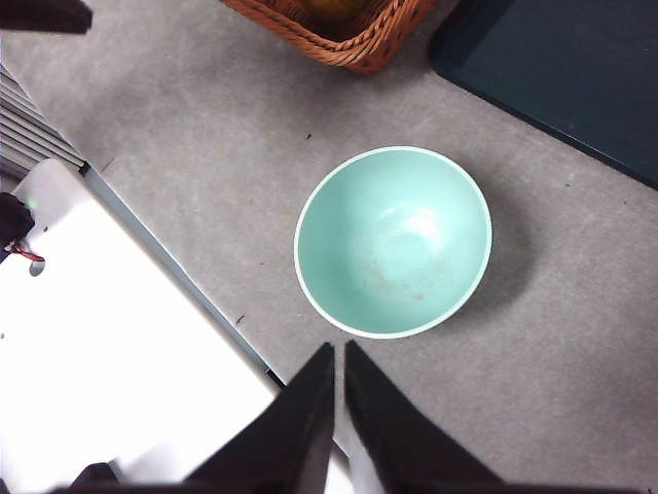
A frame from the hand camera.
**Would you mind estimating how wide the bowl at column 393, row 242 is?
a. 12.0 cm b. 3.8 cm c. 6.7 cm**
a. 12.0 cm

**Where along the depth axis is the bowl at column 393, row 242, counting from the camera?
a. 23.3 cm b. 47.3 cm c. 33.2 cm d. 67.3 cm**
c. 33.2 cm

